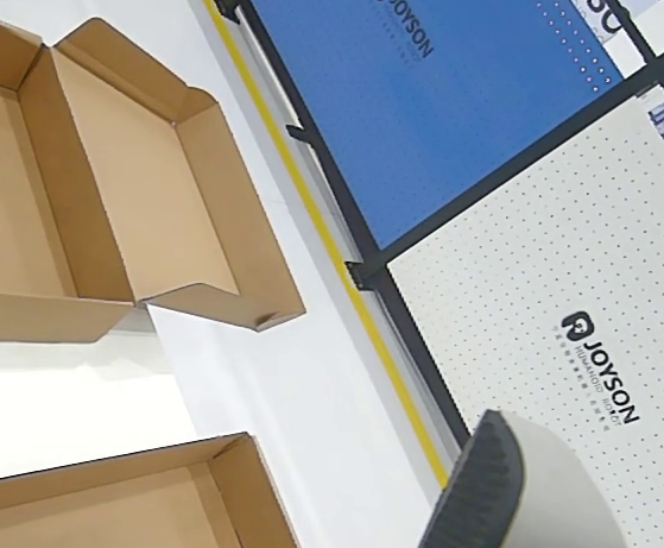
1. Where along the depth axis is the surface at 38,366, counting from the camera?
Approx. 432mm
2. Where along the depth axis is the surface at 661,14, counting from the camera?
Approx. 2785mm
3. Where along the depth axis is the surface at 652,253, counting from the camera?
Approx. 1947mm
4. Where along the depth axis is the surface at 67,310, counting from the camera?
Approx. 429mm
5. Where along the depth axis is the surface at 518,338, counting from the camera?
Approx. 2027mm
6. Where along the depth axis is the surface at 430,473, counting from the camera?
Approx. 2074mm
